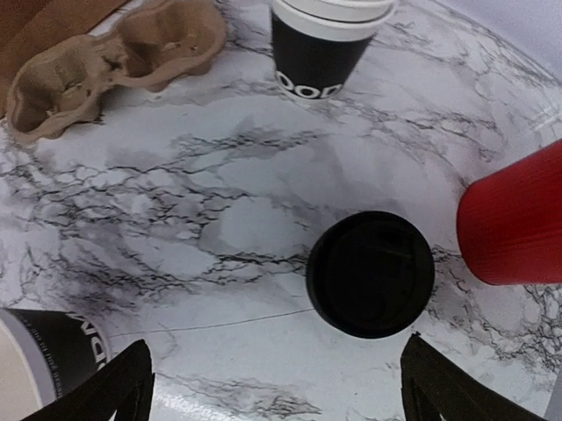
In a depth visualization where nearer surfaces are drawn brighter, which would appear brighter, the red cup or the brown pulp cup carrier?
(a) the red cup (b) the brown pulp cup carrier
a
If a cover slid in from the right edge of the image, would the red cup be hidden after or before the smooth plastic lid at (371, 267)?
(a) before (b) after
a
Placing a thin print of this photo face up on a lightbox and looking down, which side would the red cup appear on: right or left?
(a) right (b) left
a
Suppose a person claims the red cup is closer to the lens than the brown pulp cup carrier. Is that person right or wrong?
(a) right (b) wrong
a
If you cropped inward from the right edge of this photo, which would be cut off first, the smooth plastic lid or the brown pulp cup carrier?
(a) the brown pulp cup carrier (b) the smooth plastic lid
b
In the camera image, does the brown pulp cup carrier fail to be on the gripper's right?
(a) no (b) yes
b
